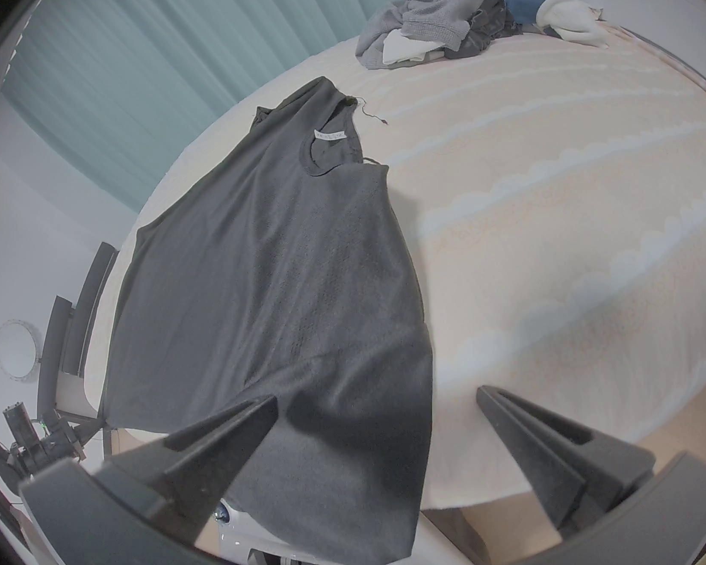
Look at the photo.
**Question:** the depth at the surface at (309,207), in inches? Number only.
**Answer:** 6.3

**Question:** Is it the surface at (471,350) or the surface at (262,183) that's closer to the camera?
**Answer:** surface at (471,350)

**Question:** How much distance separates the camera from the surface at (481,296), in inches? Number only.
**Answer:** 3.6

